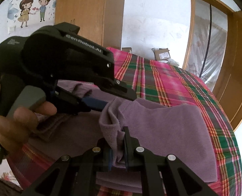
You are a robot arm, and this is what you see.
closest to lens, the cardboard box seen at (162,53) or the purple fleece garment seen at (161,119) - The purple fleece garment.
point (190,128) distance to camera - 12 centimetres.
point (165,140) distance from viewpoint - 12 centimetres.
point (104,155) camera range - 7 centimetres.
further back: point (160,105) or point (45,143) - Point (160,105).
distance camera to point (147,182) - 4 centimetres.
point (131,122) depth estimate - 14 centimetres.
line length point (165,140) to point (45,143) - 17 centimetres.
